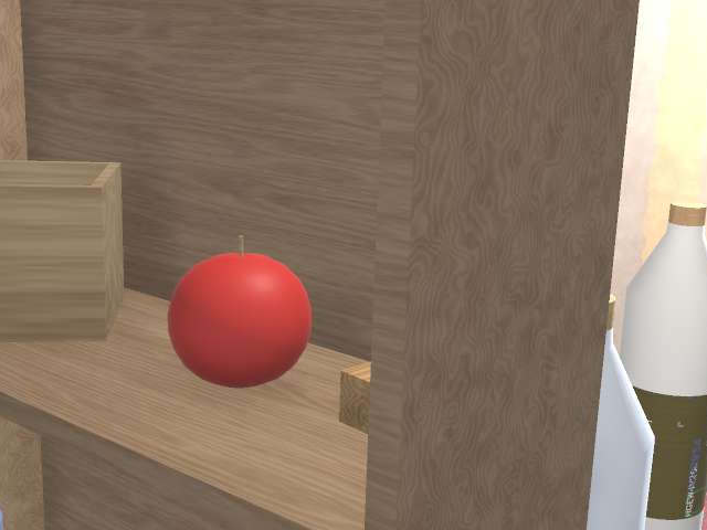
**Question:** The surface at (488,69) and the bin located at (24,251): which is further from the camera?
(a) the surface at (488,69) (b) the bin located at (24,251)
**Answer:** (b)

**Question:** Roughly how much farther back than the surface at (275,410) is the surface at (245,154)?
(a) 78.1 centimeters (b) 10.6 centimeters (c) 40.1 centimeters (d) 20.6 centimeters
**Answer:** (b)

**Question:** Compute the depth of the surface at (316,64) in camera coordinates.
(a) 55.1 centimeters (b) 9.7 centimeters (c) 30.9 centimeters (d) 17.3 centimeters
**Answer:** (a)

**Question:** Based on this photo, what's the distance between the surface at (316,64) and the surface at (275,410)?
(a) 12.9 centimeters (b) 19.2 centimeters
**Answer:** (b)

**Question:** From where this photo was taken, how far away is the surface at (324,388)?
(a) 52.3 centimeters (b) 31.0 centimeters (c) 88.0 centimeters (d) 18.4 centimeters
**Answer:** (a)

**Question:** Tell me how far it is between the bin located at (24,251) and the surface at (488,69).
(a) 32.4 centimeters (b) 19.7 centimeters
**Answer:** (a)

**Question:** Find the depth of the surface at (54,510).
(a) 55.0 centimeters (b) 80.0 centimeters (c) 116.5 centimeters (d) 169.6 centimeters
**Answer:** (b)

